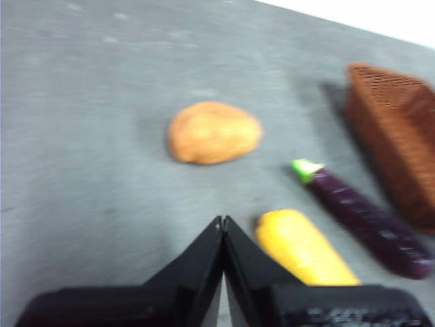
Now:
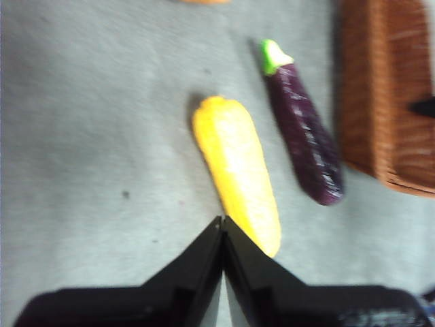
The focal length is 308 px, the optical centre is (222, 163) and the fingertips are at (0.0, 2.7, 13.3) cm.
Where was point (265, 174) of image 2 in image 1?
[337, 261]
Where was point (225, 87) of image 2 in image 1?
[276, 205]
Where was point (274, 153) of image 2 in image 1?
[345, 246]
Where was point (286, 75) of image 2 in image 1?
[321, 177]
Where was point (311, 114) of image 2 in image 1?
[359, 199]
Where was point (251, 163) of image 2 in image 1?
[320, 255]
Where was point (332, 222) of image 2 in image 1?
out of view
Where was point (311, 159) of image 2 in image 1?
[379, 237]
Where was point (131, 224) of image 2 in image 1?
out of view
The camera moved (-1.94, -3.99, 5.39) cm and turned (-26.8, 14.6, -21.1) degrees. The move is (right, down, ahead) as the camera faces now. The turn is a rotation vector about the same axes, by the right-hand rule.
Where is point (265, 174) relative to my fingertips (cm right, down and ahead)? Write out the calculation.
Same point in image 1: (337, 261)
Lens distortion: small
Without the rotation = (337, 261) rotated by (26.8, -14.6, 21.1) degrees = (237, 132)
Disparity in y = 132 - 174 = -42 px
Pixels from centre = 132 - 163 = -31 px
Depth = (focal length · move down - pixels from centre · move ahead) / disparity = (308 · (-3.99) - (-31) · 5.39) / (-42) = (-1228.92 - (-167.09)) / (-42) = -1061.83 / (-42) = 25.3 cm
Right of the camera = (x - centre x) · depth / focal length = (265 - 222) · 25.3 / 308 = 3.5 cm
Down from the camera = (y - centre y) · depth / focal length = (174 - 163) · 25.3 / 308 = 0.9 cm
Offset = (right, down, depth) - fingertips = (3.5, 0.9, 25.3) - (0.0, 2.7, 13.3) = (3.5, -1.8, 12.0) cm
Between the fingers? no
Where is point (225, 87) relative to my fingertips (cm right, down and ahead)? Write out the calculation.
Same point in image 1: (276, 205)
Lens distortion: small
Without the rotation = (276, 205) rotated by (26.8, -14.6, 21.1) degrees = (206, 62)
Disparity in y = 62 - 87 = -25 px
Pixels from centre = 62 - 163 = -101 px
Depth = (focal length · move down - pixels from centre · move ahead) / disparity = (308 · (-3.99) - (-101) · 5.39) / (-25) = (-1228.92 - (-544.39)) / (-25) = -684.53 / (-25) = 27.4 cm
Right of the camera = (x - centre x) · depth / focal length = (225 - 222) · 27.4 / 308 = 0.3 cm
Down from the camera = (y - centre y) · depth / focal length = (87 - 163) · 27.4 / 308 = -6.8 cm
Offset = (right, down, depth) - fingertips = (0.3, -6.8, 27.4) - (0.0, 2.7, 13.3) = (0.3, -9.5, 14.1) cm
Between the fingers? no
